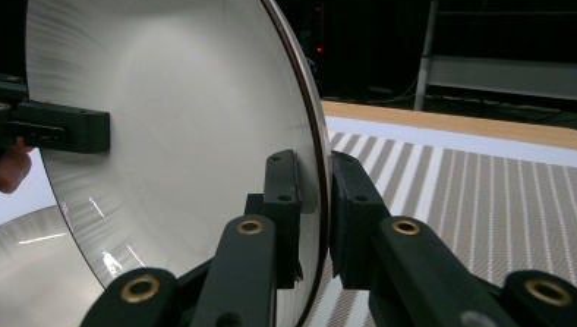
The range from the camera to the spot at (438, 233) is 28 cm.
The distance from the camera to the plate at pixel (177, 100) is 17 cm.
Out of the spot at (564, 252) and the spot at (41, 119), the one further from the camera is the spot at (564, 252).
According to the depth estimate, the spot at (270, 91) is 12 cm from the camera.
